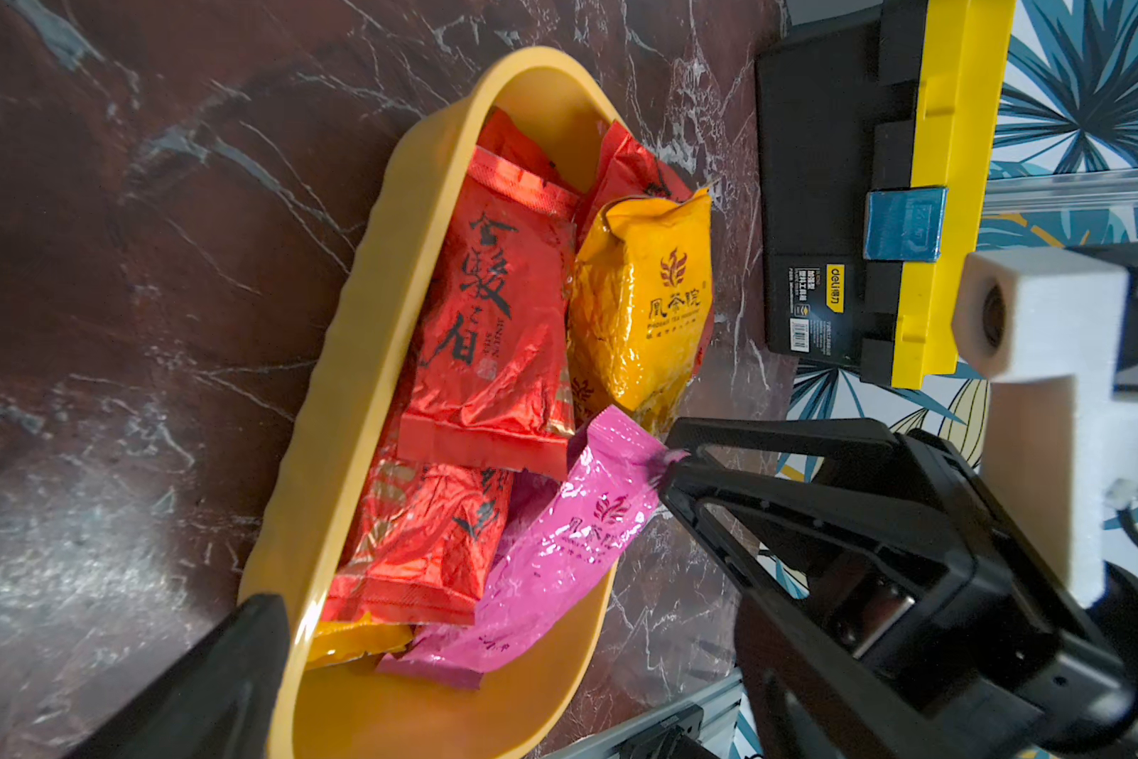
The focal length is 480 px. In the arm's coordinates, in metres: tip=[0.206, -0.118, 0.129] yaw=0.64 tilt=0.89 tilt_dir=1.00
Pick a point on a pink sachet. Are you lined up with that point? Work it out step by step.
Pink sachet: at (575, 522)
Spot straight below the gripper: (315, 486)
Error right in the image ≈ 0.069 m
Error up in the image ≈ -0.024 m
Image right, in the arm's axes = (cos(yaw), sin(yaw)) = (cos(0.64), sin(0.64)) = (0.802, 0.597)
Image up, in the arm's axes = (-sin(yaw), cos(yaw)) = (-0.597, 0.802)
Move = error right × image right + error up × image up = 0.069 × (0.802, 0.597) + (-0.024) × (-0.597, 0.802) = (0.070, 0.022) m
Goal = tip + move = (0.206, -0.118) + (0.070, 0.022) = (0.276, -0.096) m
Distance to move = √(0.070² + 0.022²) = 0.073 m
Lined up (within 0.02 m)? 0.073 ≥ 0.02, so no
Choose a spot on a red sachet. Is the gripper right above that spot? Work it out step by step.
Red sachet: at (490, 409)
Spot straight below the gripper: (315, 486)
Error right in the image ≈ 0.031 m
Error up in the image ≈ 0.025 m
Image right, in the arm's axes = (cos(yaw), sin(yaw)) = (cos(0.64), sin(0.64)) = (0.802, 0.597)
Image up, in the arm's axes = (-sin(yaw), cos(yaw)) = (-0.597, 0.802)
Move = error right × image right + error up × image up = 0.031 × (0.802, 0.597) + 0.025 × (-0.597, 0.802) = (0.010, 0.039) m
Goal = tip + move = (0.206, -0.118) + (0.010, 0.039) = (0.216, -0.079) m
Distance to move = √(0.010² + 0.039²) = 0.040 m
Lined up (within 0.02 m)? 0.040 ≥ 0.02, so no
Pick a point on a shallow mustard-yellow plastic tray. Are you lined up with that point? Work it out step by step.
Shallow mustard-yellow plastic tray: at (352, 718)
Spot straight below the gripper: (315, 486)
Error right in the image ≈ 0.009 m
Error up in the image ≈ -0.092 m
Image right, in the arm's axes = (cos(yaw), sin(yaw)) = (cos(0.64), sin(0.64)) = (0.802, 0.597)
Image up, in the arm's axes = (-sin(yaw), cos(yaw)) = (-0.597, 0.802)
Move = error right × image right + error up × image up = 0.009 × (0.802, 0.597) + (-0.092) × (-0.597, 0.802) = (0.062, -0.068) m
Goal = tip + move = (0.206, -0.118) + (0.062, -0.068) = (0.268, -0.186) m
Distance to move = √(0.062² + (-0.068)²) = 0.092 m
Lined up (within 0.02 m)? 0.092 ≥ 0.02, so no
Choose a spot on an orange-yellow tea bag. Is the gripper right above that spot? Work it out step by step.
Orange-yellow tea bag: at (641, 267)
Spot straight below the gripper: (315, 486)
Error right in the image ≈ 0.085 m
Error up in the image ≈ 0.060 m
Image right, in the arm's axes = (cos(yaw), sin(yaw)) = (cos(0.64), sin(0.64)) = (0.802, 0.597)
Image up, in the arm's axes = (-sin(yaw), cos(yaw)) = (-0.597, 0.802)
Move = error right × image right + error up × image up = 0.085 × (0.802, 0.597) + 0.060 × (-0.597, 0.802) = (0.032, 0.099) m
Goal = tip + move = (0.206, -0.118) + (0.032, 0.099) = (0.238, -0.019) m
Distance to move = √(0.032² + 0.099²) = 0.104 m
Lined up (within 0.02 m)? 0.104 ≥ 0.02, so no
